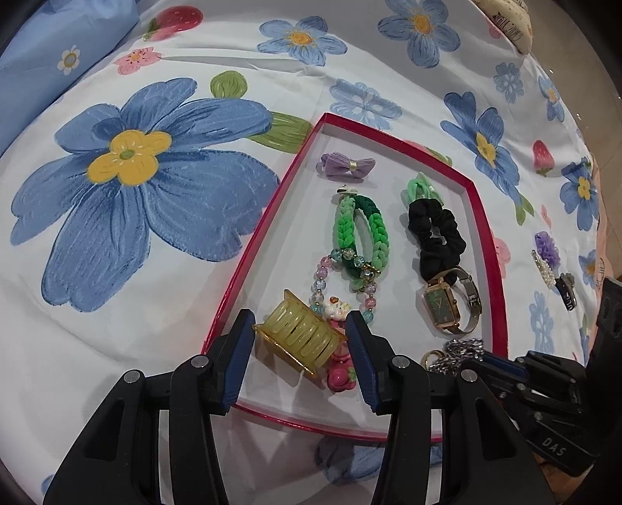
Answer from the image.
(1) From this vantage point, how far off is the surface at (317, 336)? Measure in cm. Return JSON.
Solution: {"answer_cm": 11.4}
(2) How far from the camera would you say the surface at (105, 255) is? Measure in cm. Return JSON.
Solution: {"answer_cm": 12.2}
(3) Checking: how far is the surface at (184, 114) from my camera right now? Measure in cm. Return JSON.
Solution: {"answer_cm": 19.7}
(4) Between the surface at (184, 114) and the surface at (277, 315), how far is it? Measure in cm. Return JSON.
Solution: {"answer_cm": 22.3}
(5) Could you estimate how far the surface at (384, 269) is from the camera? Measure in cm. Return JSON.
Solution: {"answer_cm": 17.8}
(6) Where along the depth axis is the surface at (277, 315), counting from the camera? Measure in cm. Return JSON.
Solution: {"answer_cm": 11.6}
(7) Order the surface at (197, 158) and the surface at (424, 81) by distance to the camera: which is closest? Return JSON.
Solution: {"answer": "surface at (197, 158)"}
